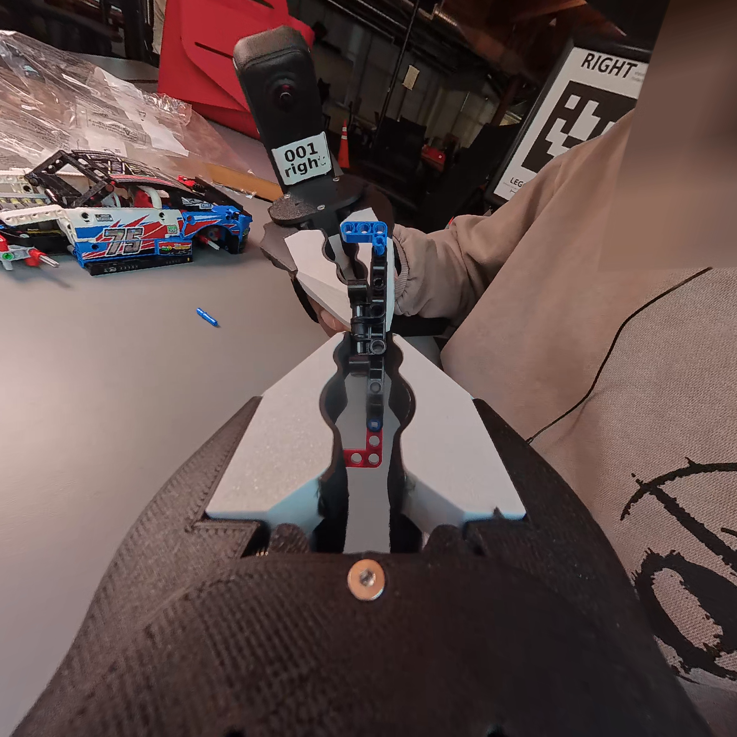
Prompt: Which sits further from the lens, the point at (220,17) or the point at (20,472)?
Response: The point at (220,17)

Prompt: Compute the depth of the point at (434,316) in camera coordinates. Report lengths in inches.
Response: 16.3in

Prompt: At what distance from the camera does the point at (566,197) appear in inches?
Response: 11.6in

